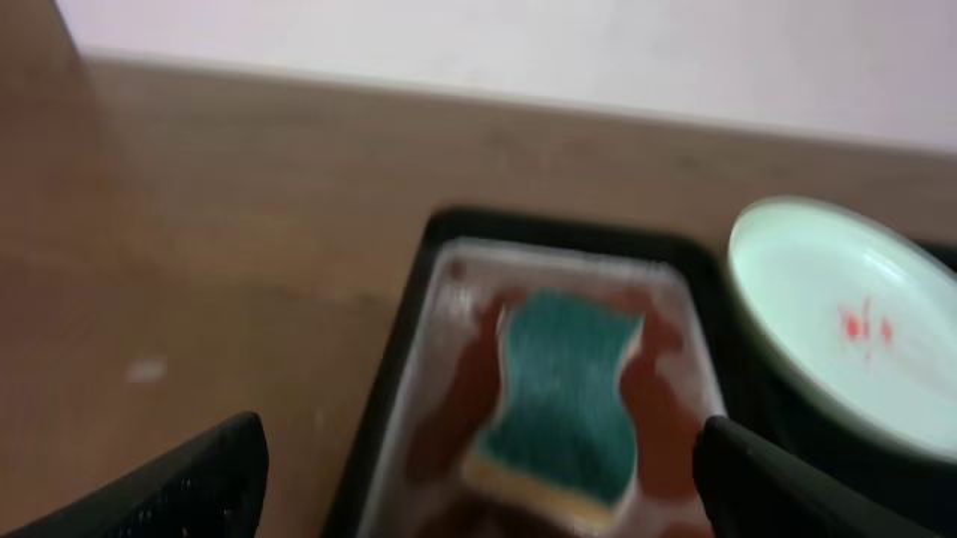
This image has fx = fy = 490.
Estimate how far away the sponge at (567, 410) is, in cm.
23.3
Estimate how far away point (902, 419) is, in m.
0.266
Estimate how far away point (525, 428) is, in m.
0.224
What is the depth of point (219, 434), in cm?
8.1
